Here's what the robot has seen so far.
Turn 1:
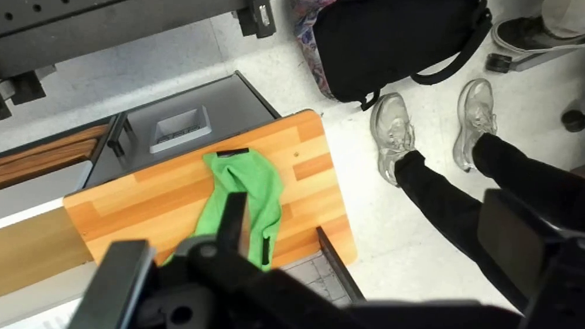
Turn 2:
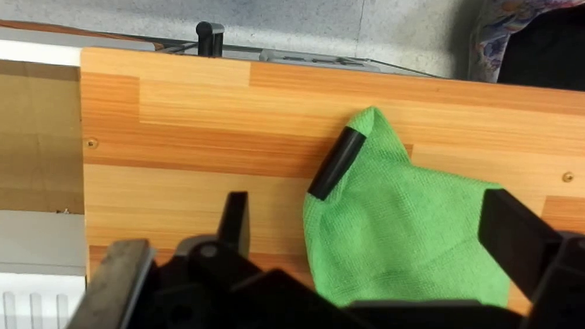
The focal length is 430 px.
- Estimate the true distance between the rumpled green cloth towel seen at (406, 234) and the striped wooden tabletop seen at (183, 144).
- 16.1 cm
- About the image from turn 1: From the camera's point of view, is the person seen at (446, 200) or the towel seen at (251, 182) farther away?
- The person
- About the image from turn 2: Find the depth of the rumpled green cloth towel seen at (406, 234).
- 28.6 cm
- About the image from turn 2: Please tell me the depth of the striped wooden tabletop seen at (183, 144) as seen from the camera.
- 28.8 cm
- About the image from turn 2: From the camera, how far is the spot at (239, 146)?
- 29.2 cm
